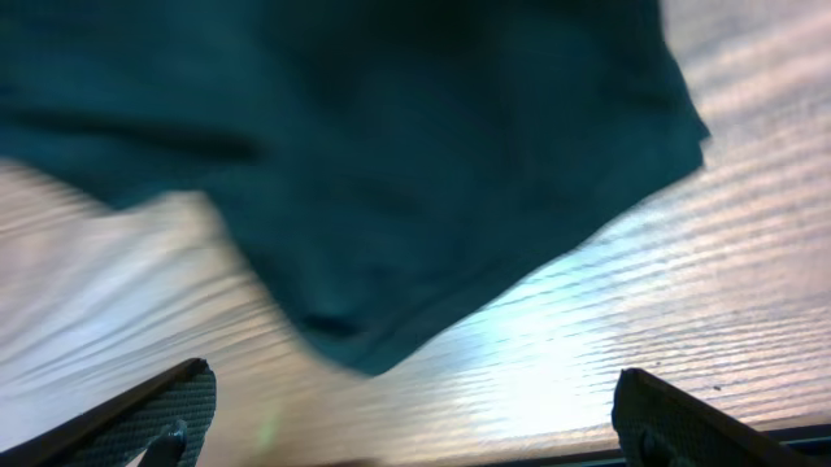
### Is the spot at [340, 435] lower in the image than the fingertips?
Yes.

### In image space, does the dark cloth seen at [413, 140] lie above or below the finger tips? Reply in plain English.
In the photo, the dark cloth seen at [413, 140] is above the finger tips.

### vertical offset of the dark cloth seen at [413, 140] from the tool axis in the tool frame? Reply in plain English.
The TCP, moving up or down in the gripper's own frame to center on the dark cloth seen at [413, 140], needs to go 40 mm up.

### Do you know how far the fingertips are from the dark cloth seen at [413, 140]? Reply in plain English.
Right now, the dark cloth seen at [413, 140] is 75 mm from the gripper tips.

